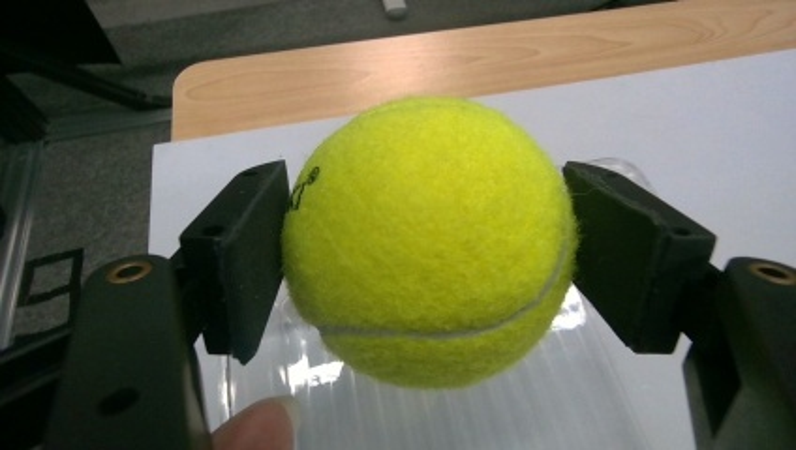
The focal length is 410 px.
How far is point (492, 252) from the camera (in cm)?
8.0
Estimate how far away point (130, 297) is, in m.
0.067
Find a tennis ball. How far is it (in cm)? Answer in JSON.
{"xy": [428, 239], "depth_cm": 7.9}
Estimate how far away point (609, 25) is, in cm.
36.0
